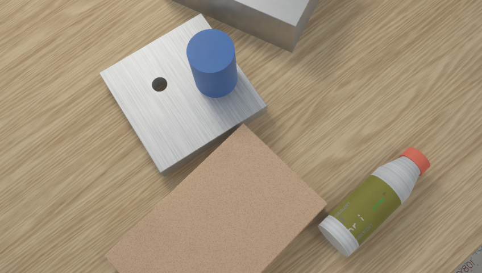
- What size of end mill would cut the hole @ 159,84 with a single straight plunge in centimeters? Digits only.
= 2
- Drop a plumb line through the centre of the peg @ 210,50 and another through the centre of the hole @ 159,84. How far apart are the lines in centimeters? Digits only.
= 7
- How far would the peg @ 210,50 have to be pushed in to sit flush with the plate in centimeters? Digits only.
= 7
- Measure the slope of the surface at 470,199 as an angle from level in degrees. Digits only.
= 0
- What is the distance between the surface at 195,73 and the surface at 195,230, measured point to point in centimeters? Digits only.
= 16
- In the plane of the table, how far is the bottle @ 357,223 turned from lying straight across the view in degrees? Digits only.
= 42
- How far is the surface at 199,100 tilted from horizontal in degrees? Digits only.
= 0
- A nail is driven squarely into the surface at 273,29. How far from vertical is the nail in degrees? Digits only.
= 90
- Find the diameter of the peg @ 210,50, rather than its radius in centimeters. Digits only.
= 5
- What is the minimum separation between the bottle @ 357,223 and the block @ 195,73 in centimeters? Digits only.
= 13
